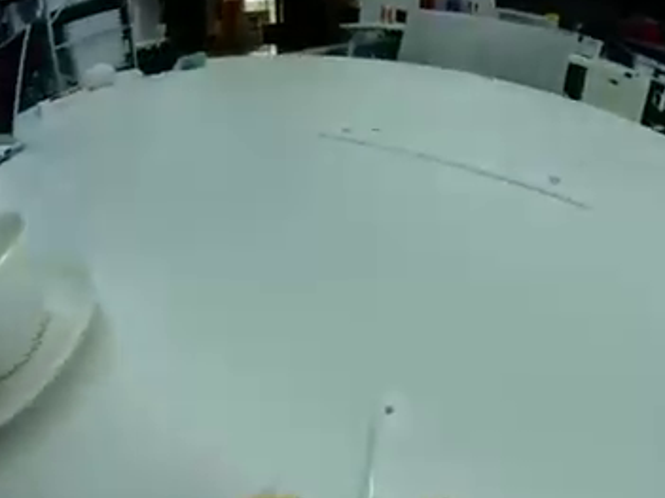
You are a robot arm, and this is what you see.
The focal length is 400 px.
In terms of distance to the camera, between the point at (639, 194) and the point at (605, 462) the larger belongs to the point at (639, 194).
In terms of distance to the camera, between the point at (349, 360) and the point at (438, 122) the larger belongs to the point at (438, 122).
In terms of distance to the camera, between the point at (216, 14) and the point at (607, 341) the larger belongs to the point at (216, 14).
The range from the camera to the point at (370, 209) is 29.1 centimeters.
